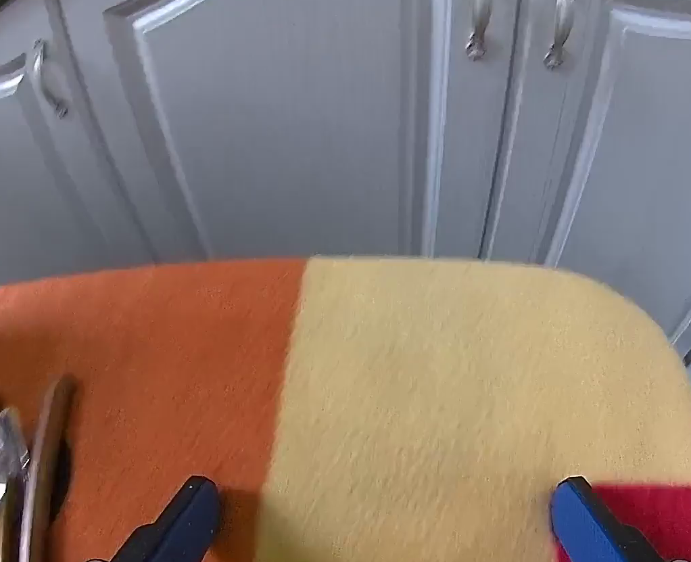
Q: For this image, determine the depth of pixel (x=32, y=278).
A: 62.0 cm.
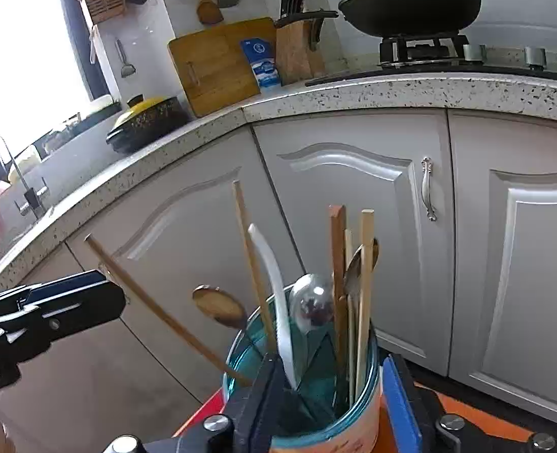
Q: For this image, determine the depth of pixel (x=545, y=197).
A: 29.9 cm.
